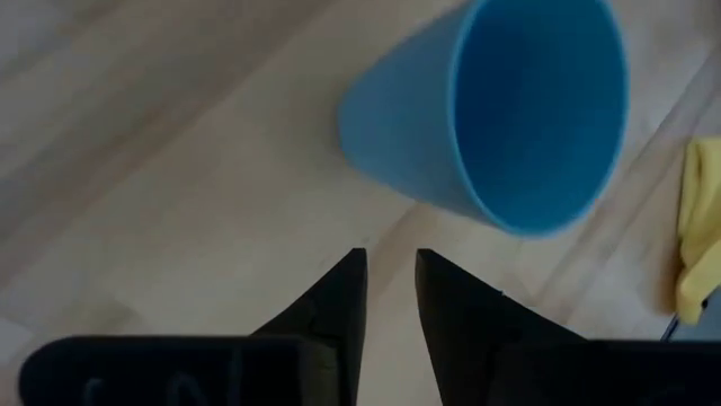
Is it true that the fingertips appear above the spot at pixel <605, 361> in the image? Yes.
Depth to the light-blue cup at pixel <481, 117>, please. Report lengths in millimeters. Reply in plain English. 163 millimeters, roughly.
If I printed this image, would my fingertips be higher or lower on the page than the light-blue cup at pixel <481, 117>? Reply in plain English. The fingertips are lower in the image.
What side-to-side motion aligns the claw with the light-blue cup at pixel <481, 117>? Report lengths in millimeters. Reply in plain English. Close to 43 millimeters to the right.
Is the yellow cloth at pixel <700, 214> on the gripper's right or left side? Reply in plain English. My answer: right.
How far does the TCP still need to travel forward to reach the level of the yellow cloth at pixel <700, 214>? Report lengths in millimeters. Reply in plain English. Approx. 227 millimeters.
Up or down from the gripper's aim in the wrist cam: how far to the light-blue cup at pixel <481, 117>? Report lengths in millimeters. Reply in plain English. The light-blue cup at pixel <481, 117> is 37 millimeters up.
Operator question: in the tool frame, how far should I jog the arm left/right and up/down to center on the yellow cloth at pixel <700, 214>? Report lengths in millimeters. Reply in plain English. To line the gripper up with the yellow cloth at pixel <700, 214> in its own frame, it should move 312 millimeters to the right and 70 millimeters down.
